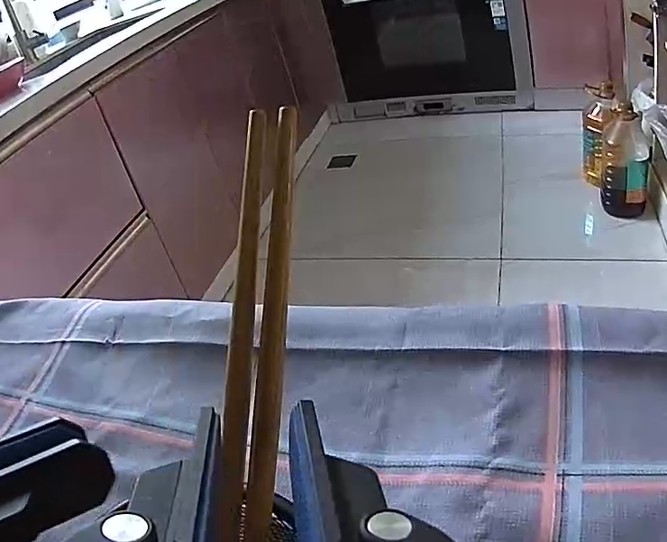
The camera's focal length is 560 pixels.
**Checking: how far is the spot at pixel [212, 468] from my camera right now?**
About 9.7 cm.

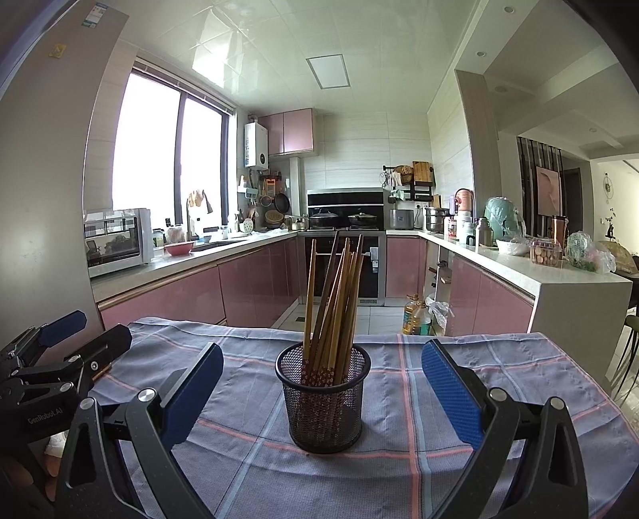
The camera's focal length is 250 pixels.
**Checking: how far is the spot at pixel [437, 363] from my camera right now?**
About 9.6 cm.

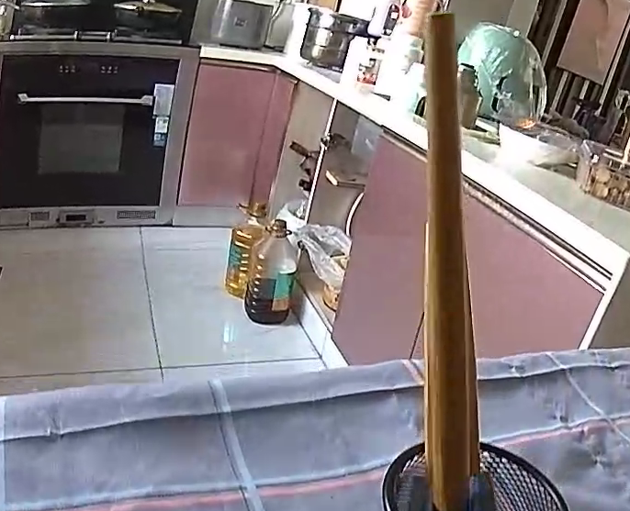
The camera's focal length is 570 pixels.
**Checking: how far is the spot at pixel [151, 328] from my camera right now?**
About 179.0 cm.

